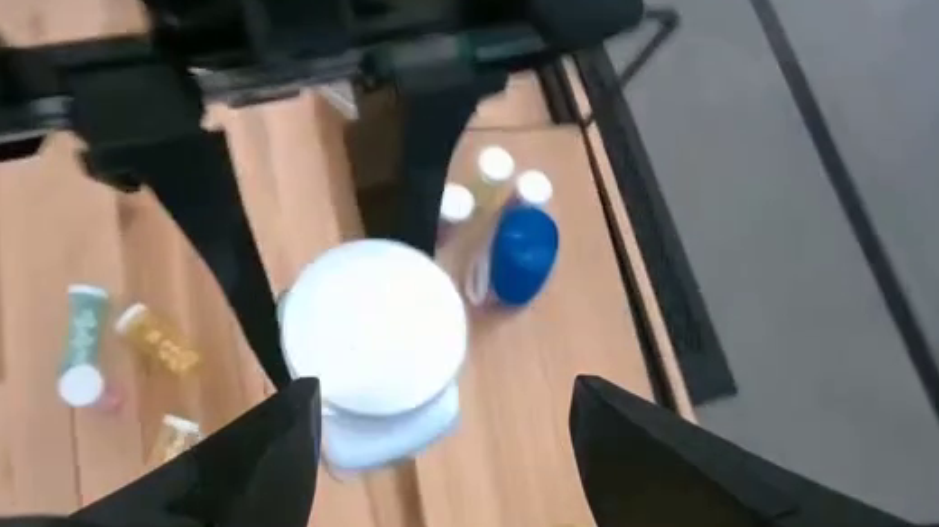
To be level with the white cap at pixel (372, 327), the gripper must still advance 2 centimeters.
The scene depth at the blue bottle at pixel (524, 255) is 37 centimeters.
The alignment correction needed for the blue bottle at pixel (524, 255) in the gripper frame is 7 centimeters to the right and 5 centimeters down.
